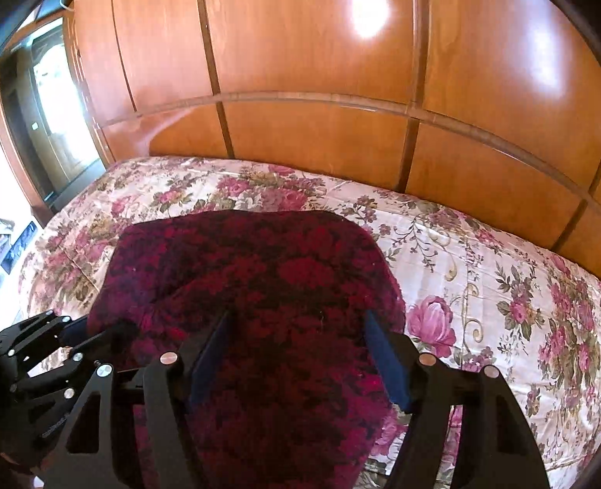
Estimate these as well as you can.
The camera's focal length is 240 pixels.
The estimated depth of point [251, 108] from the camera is 447 millimetres.
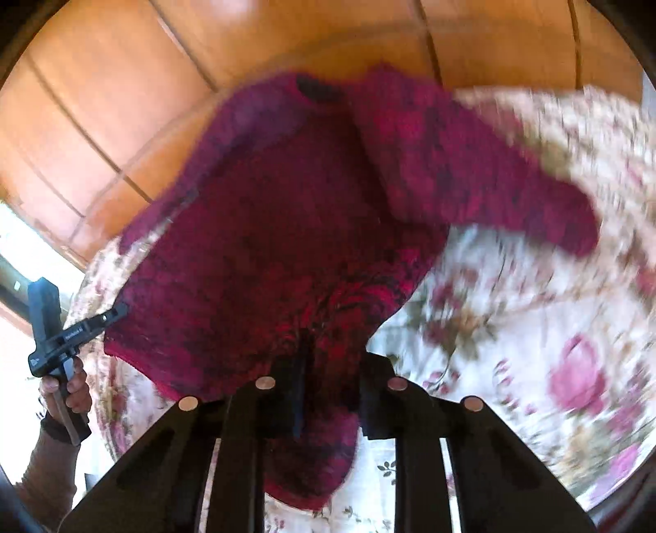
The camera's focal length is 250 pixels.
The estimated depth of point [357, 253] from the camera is 213 millimetres.
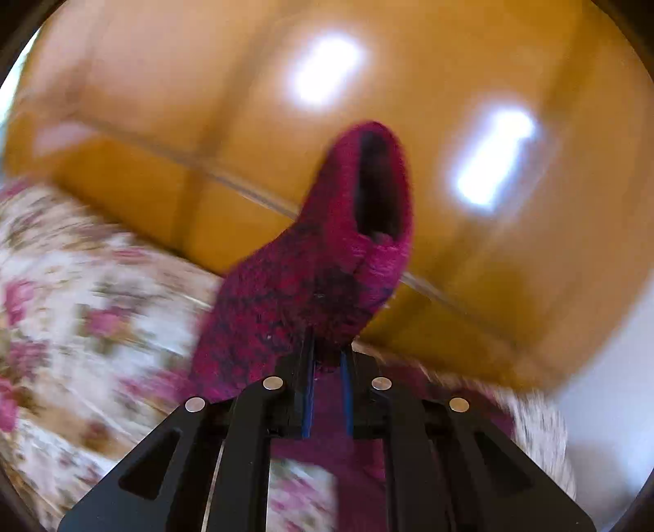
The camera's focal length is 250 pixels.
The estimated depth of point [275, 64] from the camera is 243 millimetres.
